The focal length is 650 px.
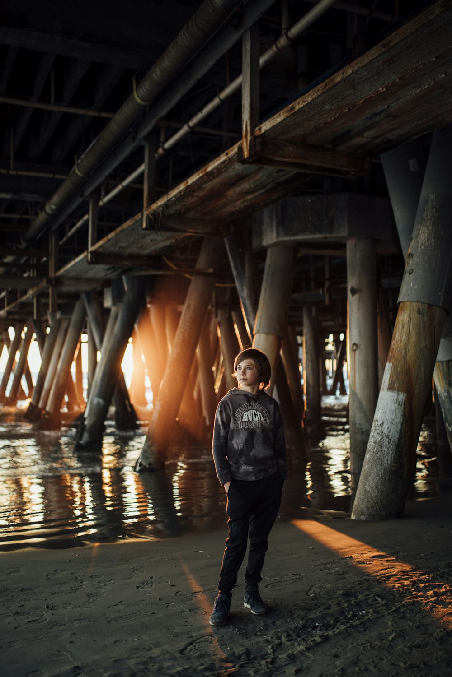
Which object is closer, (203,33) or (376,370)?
(203,33)

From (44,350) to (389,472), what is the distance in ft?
58.2

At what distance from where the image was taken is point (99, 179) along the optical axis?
385 inches

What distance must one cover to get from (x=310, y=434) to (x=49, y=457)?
18.9ft

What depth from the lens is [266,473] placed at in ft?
10.9

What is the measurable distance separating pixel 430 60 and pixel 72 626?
399cm

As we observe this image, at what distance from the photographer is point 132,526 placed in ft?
19.5

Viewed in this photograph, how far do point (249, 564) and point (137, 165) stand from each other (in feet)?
28.6

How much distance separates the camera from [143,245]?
10.0 meters

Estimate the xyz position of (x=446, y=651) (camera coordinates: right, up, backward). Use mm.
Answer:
(944, -1341, -2795)

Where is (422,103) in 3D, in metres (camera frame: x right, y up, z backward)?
(1.45, 1.74, -4.81)

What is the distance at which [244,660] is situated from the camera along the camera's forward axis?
2.76 meters

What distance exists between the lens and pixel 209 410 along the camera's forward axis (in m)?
14.0

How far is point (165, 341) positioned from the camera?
14.9 meters

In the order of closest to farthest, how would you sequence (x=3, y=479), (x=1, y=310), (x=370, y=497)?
(x=370, y=497)
(x=3, y=479)
(x=1, y=310)

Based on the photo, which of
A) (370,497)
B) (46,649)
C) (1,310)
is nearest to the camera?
(46,649)

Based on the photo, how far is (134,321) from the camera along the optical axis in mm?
12445

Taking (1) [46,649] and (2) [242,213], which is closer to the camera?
(1) [46,649]

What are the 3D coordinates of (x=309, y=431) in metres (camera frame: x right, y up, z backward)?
(1.90, -2.11, -14.79)

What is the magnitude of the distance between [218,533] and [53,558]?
1.51 meters

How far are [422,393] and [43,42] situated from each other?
475cm

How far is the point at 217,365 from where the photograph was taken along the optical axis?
2131 centimetres

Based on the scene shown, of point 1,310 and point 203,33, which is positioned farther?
point 1,310
